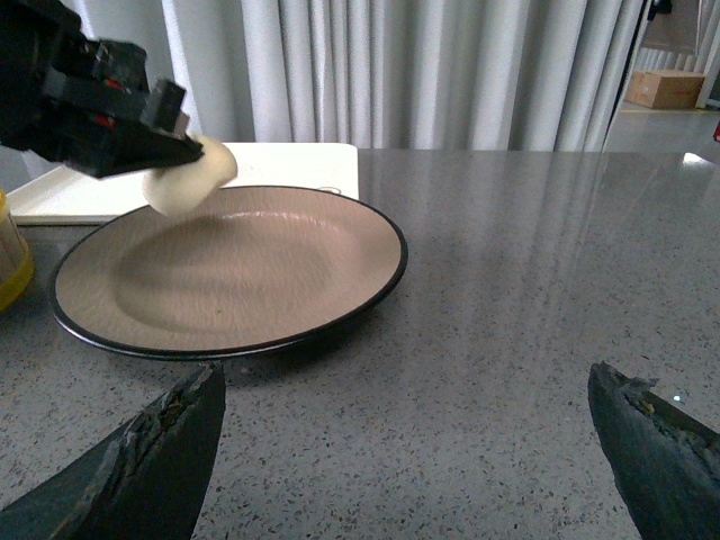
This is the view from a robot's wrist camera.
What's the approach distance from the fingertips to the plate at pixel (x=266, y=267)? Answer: 21.4 centimetres
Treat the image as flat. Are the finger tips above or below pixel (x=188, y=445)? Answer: Above
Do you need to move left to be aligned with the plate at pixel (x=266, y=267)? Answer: Yes
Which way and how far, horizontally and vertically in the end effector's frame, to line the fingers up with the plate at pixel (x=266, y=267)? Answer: 7.8 centimetres left / 9.1 centimetres down
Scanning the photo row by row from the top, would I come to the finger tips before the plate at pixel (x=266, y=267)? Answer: No
